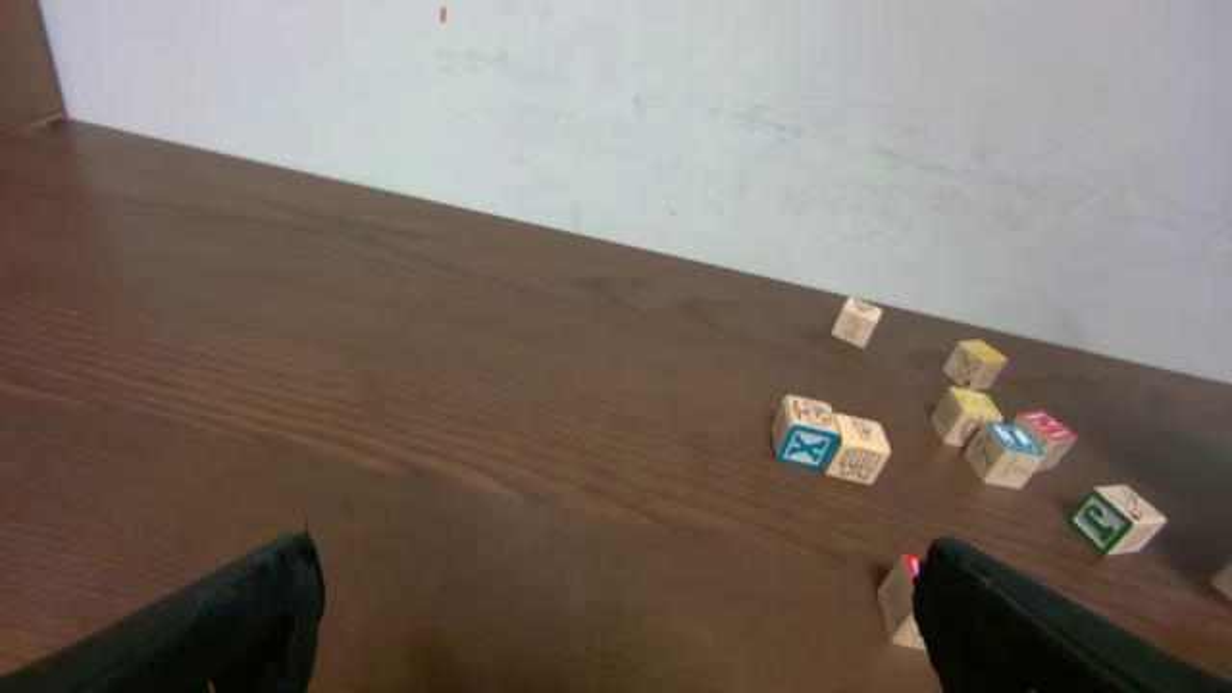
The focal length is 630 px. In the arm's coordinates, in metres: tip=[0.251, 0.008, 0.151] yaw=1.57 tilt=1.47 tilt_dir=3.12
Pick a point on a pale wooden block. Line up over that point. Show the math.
Pale wooden block: at (861, 455)
Spot straight below the gripper: below the image
Offset right in the image ≈ 0.177 m
Offset up in the image ≈ 0.220 m
Image right, in the arm's axes = (cos(yaw), sin(yaw)) = (cos(1.57), sin(1.57)) = (0.001, 1.000)
Image up, in the arm's axes = (-sin(yaw), cos(yaw)) = (-1.000, 0.001)
Move = offset right × image right + offset up × image up = 0.177 × (0.001, 1.000) + 0.220 × (-1.000, 0.001) = (-0.220, 0.177) m
Target = tip + move = (0.251, 0.008) + (-0.220, 0.177) = (0.031, 0.185) m
Distance to move = √((-0.220)² + 0.177²) = 0.282 m
Already lined up (within 0.02 m)? 0.282 ≥ 0.02, so no
